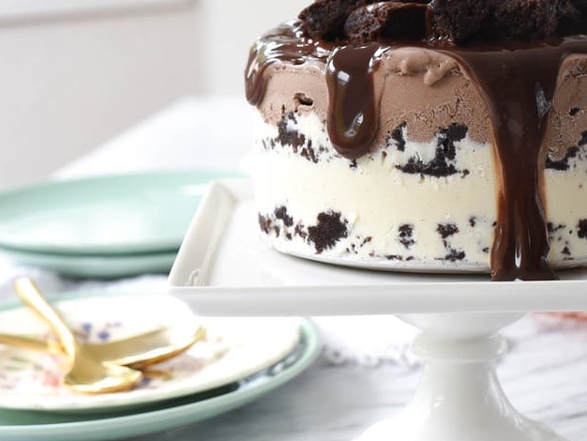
From the camera, how far is the floral patterned plate at [99, 324]? No need to be exact.
Answer: 965 millimeters
closest to cam between the gold spoon at [76, 351] and the ice cream cake at [464, 117]?
Answer: The ice cream cake
the camera and the square white plate top at [323, 286] more than 380 millimeters apart? Write 1 for yes and 0 for no.
Answer: 1
